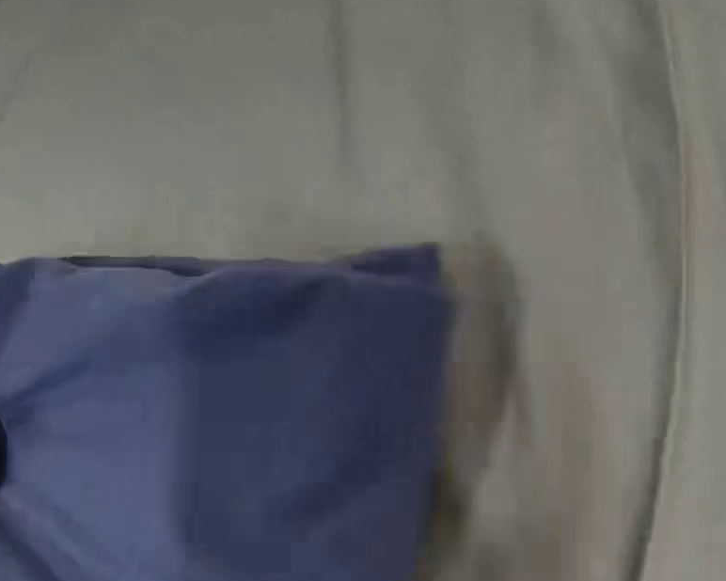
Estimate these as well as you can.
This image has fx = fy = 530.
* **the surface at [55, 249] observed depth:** 25.8 cm
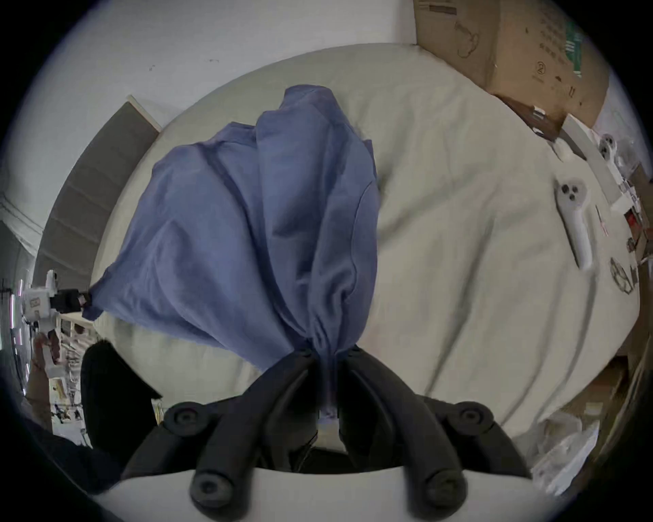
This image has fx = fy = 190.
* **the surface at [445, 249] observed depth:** 15.2 cm
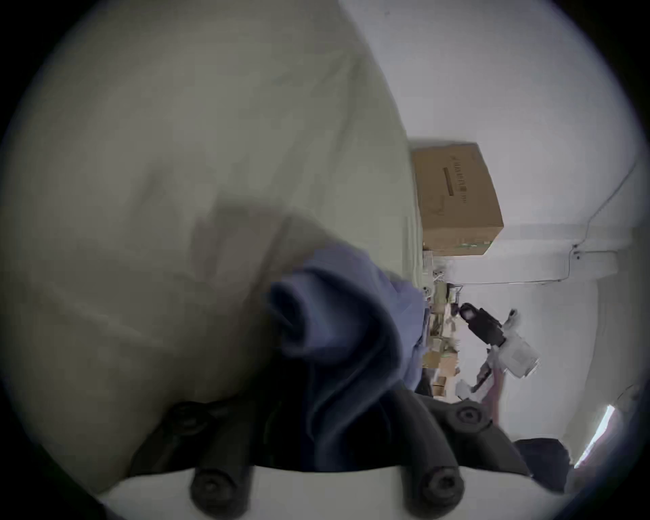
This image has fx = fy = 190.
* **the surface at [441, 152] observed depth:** 99.1 cm
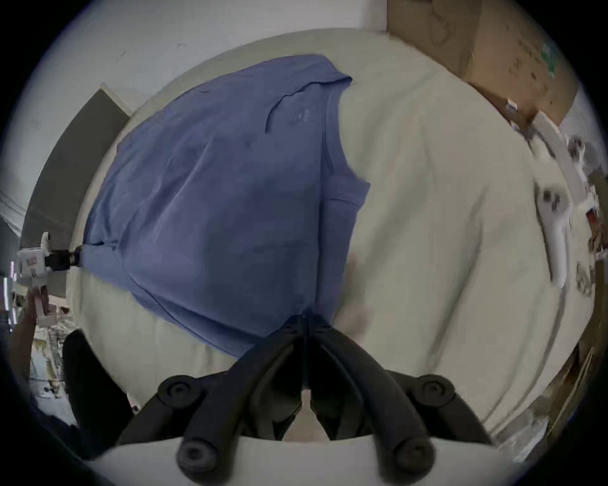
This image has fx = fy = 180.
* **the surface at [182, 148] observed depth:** 14.5 cm
